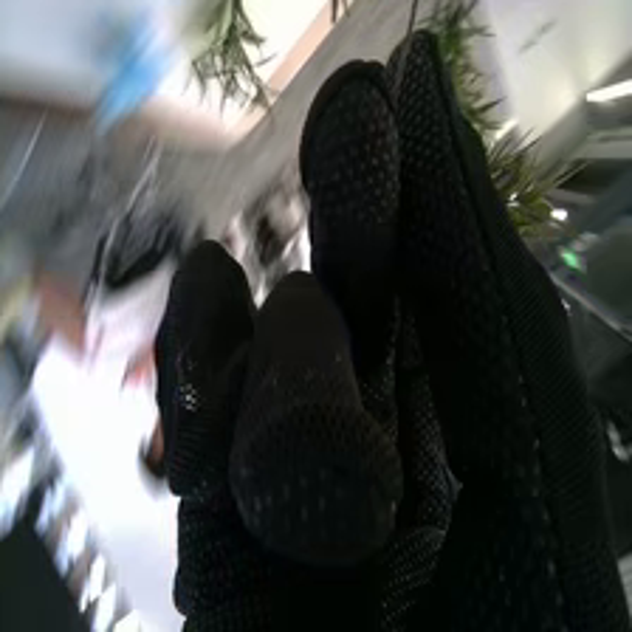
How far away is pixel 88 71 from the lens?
0.218 meters

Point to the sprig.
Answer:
(520, 181)

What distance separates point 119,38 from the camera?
0.716 feet
